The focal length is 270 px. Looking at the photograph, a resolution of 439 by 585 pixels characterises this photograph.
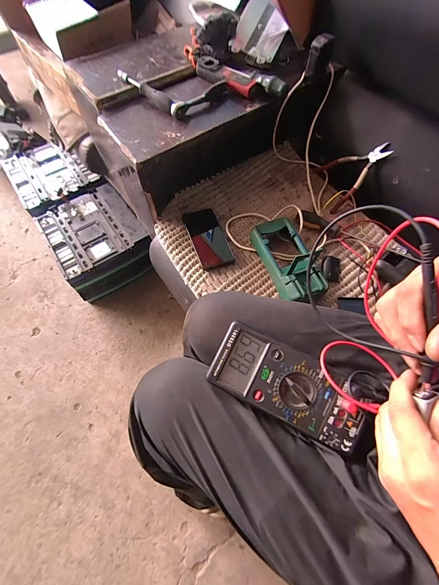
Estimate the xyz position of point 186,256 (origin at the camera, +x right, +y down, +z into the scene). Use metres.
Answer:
(-0.077, -0.085, 0.618)

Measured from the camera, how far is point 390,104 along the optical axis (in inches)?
24.39

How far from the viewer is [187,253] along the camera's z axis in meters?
0.621

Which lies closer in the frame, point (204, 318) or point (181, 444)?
point (181, 444)

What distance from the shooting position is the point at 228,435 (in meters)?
0.311

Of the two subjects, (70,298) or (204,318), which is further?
(70,298)

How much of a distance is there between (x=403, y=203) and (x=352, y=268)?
0.198 metres

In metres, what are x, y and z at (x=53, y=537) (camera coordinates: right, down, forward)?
(-0.422, 0.622, 0.676)

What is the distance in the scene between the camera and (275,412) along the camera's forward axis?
1.057 feet

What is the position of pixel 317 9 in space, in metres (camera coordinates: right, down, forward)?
(0.254, -0.735, 0.690)

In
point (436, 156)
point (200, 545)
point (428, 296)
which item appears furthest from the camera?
point (200, 545)

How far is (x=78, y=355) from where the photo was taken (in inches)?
34.25

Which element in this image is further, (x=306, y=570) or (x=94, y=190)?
(x=94, y=190)

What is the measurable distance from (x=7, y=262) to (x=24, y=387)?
1.647 feet

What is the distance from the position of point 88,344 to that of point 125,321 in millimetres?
139

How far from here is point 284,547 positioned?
269 millimetres

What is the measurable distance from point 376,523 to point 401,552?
0.025 metres

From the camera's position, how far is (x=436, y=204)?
0.586 m

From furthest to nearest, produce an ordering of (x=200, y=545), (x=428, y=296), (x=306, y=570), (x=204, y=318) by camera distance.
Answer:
(x=200, y=545), (x=204, y=318), (x=306, y=570), (x=428, y=296)

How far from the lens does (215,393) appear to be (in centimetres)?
34.0

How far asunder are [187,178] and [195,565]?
3.174ft

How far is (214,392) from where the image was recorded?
34.1 cm

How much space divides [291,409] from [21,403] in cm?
86.4
